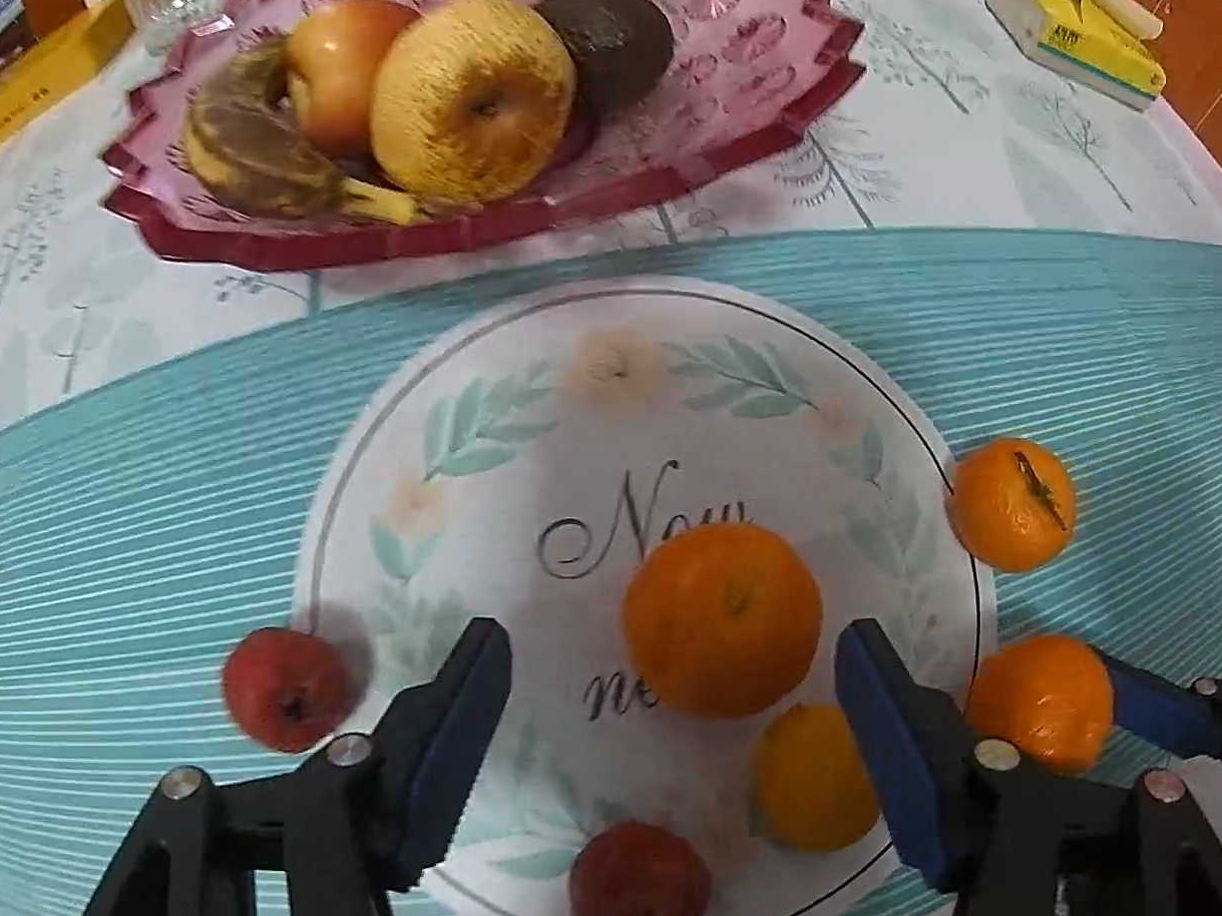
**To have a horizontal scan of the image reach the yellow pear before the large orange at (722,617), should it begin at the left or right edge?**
Left

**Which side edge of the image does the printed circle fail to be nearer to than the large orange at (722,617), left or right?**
Right

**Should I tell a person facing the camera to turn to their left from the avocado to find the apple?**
No

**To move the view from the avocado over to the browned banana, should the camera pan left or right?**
Left

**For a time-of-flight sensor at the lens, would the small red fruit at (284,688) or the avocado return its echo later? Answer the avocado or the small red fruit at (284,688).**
The avocado

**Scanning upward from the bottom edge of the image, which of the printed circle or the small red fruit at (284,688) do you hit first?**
The small red fruit

